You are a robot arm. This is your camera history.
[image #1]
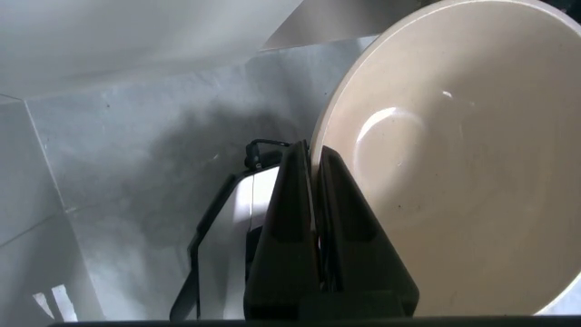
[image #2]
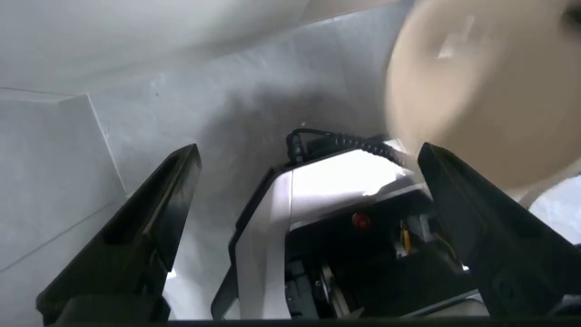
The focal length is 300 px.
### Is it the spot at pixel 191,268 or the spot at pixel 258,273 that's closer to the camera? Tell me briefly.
The spot at pixel 258,273, it seems.

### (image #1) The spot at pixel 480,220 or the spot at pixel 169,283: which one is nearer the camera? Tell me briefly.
The spot at pixel 480,220 is nearer the lens.

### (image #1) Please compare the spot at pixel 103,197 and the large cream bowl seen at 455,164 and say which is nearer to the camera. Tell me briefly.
The large cream bowl seen at 455,164, it seems.

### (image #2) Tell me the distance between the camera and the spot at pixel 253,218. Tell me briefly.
It's roughly 48.1 cm from the lens.

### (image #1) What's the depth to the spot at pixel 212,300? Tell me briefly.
Its depth is about 52.9 cm.

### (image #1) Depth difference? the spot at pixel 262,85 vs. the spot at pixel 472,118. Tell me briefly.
55.9 cm, approximately.

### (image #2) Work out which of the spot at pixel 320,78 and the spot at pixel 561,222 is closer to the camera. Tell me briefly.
The spot at pixel 320,78.

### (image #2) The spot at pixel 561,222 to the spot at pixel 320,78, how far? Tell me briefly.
Around 80.5 cm.

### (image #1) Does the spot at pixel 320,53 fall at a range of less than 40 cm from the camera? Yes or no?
No.

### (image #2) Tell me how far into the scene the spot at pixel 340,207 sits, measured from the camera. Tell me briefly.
About 49.8 cm.

